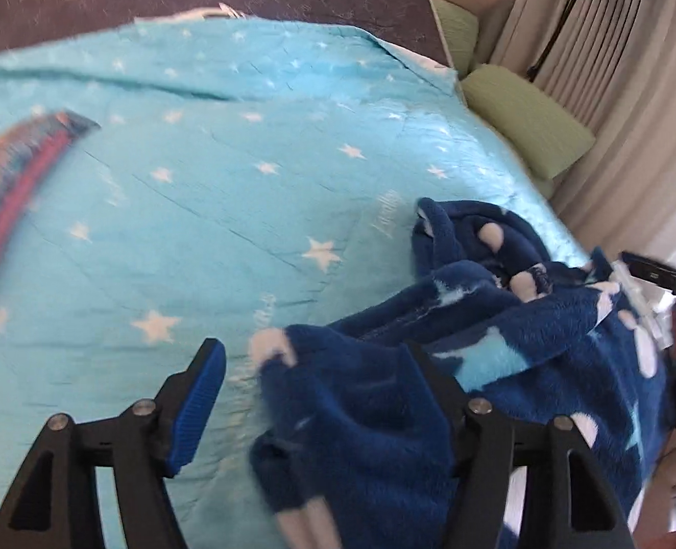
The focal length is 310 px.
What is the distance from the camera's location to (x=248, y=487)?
0.404 ft

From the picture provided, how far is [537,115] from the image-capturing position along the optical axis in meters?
0.816

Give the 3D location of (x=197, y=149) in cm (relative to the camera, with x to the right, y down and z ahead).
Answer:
(-13.5, -12.3, 26.7)

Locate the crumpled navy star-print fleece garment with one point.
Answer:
[375,402]

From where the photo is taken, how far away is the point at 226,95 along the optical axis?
462mm

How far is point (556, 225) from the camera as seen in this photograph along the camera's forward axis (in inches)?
21.49

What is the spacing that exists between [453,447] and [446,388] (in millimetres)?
22

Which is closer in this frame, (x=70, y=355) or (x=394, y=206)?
(x=70, y=355)

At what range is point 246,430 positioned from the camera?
0.142 meters

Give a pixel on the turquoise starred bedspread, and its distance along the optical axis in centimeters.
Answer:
(221, 198), 23.5 centimeters

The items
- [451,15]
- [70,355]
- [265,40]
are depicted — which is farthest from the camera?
[451,15]

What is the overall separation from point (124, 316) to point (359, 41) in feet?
2.736

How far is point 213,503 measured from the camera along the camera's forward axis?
0.372ft

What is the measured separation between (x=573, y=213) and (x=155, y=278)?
1.359 m

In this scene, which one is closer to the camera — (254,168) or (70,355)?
(70,355)

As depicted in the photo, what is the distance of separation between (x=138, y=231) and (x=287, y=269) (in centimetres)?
11.5

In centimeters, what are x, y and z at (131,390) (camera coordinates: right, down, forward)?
(-10.9, 6.4, 13.4)

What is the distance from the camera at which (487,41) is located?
1.008 metres

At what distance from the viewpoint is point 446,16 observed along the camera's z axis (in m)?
0.832
